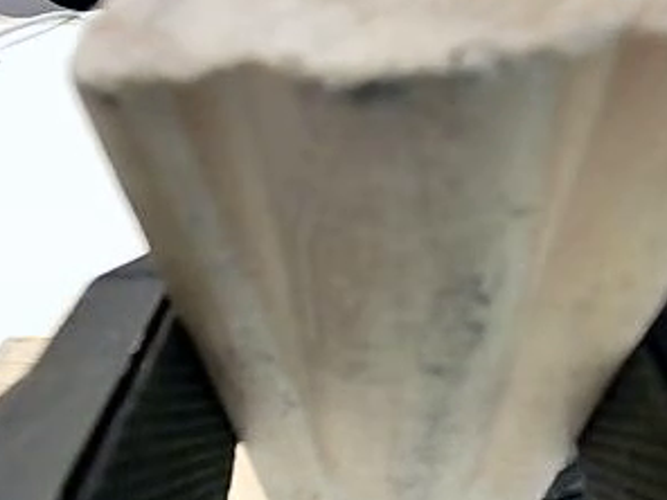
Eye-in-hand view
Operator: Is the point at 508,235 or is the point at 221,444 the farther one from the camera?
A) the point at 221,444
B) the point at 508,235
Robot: A) the point at 221,444
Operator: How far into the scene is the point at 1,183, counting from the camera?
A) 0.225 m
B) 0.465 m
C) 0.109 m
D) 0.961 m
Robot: B) 0.465 m
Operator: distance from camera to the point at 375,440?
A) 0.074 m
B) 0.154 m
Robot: A) 0.074 m
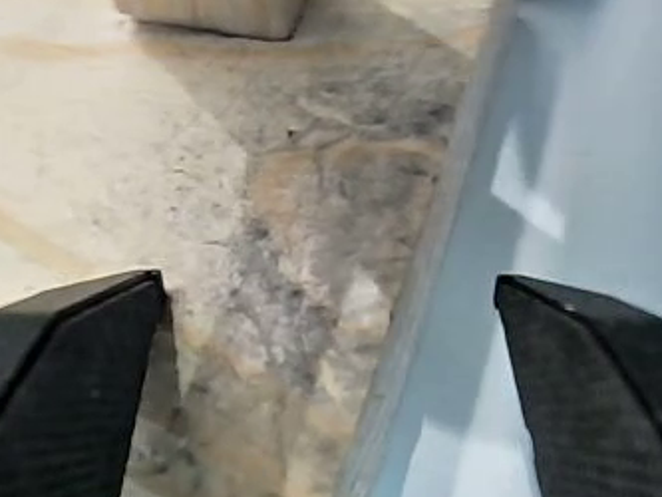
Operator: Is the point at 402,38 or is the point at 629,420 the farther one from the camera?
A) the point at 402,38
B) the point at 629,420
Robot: A) the point at 402,38
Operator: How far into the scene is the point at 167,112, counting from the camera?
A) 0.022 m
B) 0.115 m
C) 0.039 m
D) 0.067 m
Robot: B) 0.115 m
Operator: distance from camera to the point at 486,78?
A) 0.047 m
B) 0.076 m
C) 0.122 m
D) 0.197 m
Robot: C) 0.122 m
